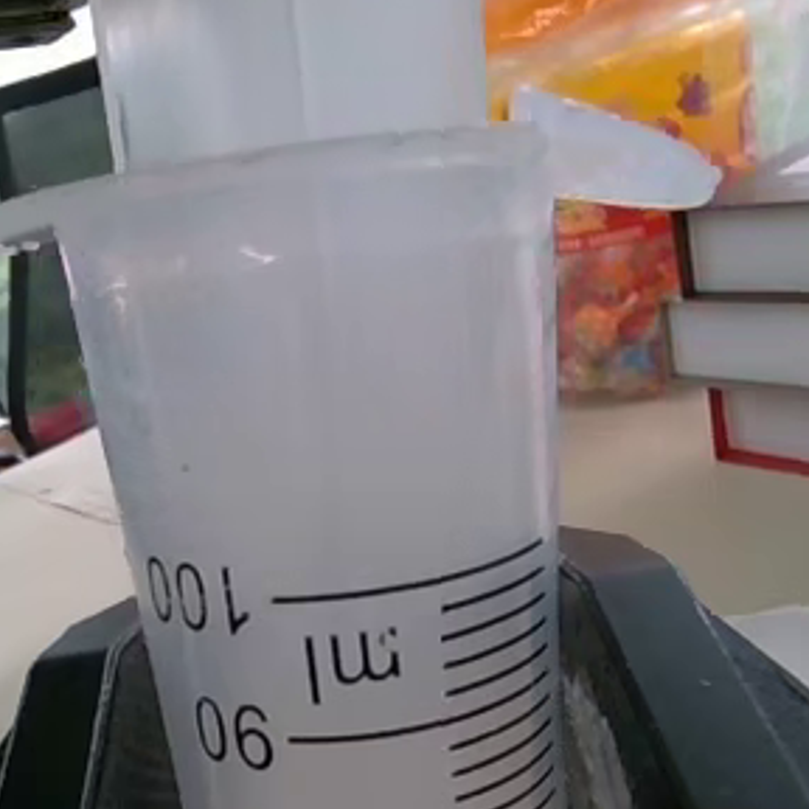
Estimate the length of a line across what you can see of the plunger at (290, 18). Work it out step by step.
Actual size ≈ 2.6 cm
Endpoints: (94, 33), (478, 5)
Apparent size = √((478 − 94)² + (33 − 5)²) = 385 px
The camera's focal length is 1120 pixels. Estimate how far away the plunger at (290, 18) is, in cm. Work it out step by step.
Depth = focal length × actual size / apparent size = 1120 × 2.6 / 385 = 7.6 cm
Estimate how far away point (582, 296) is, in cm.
45.9
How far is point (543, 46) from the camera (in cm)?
42.4
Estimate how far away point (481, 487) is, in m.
0.075
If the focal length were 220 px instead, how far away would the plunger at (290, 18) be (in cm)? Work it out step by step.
Depth = focal length × actual size / apparent size = 220 × 2.6 / 385 = 1.5 cm
